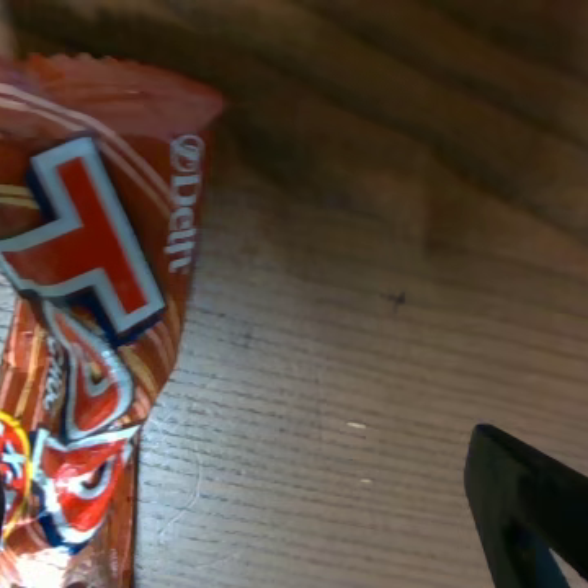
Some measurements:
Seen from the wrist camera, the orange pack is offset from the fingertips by 25 millimetres to the left.
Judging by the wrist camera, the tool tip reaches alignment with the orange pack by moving up.
